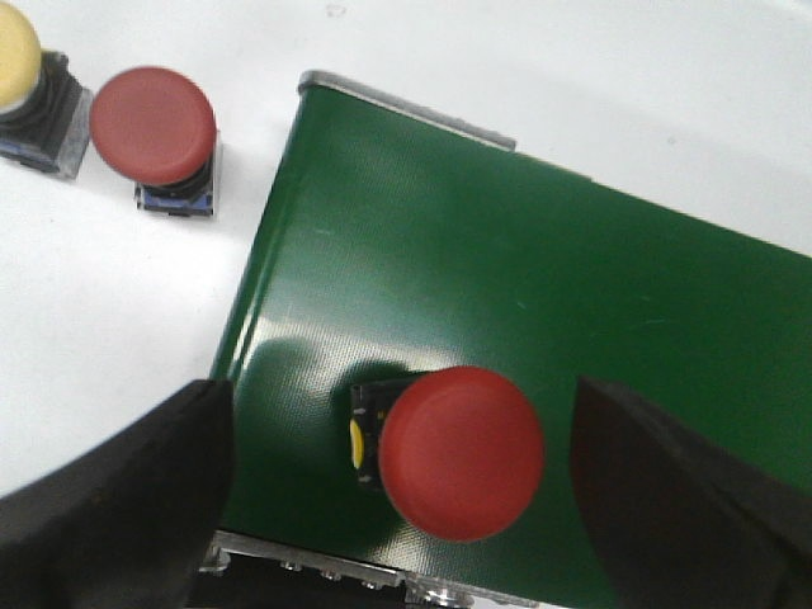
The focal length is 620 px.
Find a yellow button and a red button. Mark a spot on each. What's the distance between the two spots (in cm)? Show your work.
Yellow button: at (20, 53), depth: about 19.7 cm
Red button: at (461, 451), depth: about 13.8 cm
Gap in the image plane: about 17.2 cm
Depth gap = 19.7 - 13.8 = 5.9 cm
Total distance = sqrt(gap in the image plane^2 + depth gap^2) = sqrt(17.2^2 + 5.9^2) = 18.2 cm
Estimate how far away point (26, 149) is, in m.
0.235
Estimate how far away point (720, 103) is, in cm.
33.1
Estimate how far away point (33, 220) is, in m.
0.262
